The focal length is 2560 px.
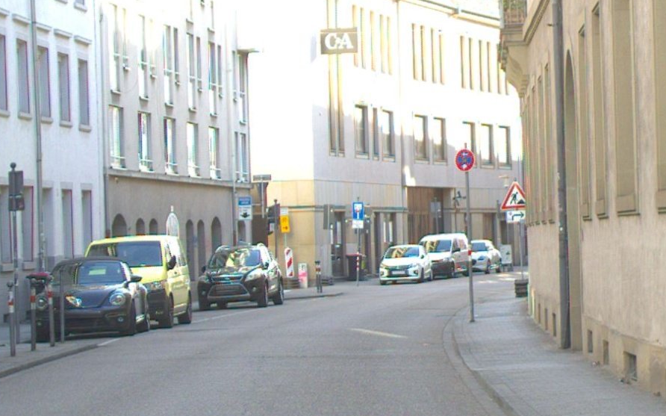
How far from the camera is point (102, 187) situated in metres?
60.5

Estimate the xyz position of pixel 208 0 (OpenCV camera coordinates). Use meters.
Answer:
(-3.63, -6.01, 74.87)

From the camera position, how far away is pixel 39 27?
5447cm

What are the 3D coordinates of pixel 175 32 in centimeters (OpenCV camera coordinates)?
(-433, -479, 7036)

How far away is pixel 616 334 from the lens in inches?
1199

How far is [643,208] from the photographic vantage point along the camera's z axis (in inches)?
968

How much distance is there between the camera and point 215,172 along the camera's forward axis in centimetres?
7479

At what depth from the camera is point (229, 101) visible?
77.6m

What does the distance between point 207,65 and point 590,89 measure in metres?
41.1

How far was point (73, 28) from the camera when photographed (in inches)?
2279

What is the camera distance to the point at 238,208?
78698mm

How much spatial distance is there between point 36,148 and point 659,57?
3190 cm

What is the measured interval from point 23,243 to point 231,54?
87.1 feet

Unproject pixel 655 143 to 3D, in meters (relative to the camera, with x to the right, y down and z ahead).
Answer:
(3.15, -0.63, 24.94)

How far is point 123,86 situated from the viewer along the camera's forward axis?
208ft
